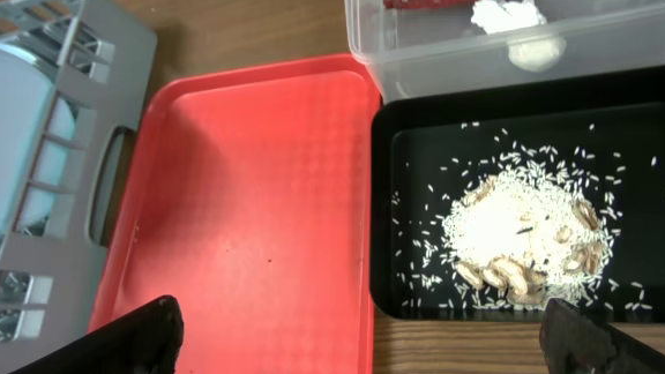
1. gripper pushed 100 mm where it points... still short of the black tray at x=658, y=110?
yes
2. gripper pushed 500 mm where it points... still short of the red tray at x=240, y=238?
no
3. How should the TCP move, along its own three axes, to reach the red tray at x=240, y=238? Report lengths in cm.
left: 12.3 cm / down: 14.1 cm / forward: 24.6 cm
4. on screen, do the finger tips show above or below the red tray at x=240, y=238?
below
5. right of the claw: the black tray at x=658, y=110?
yes
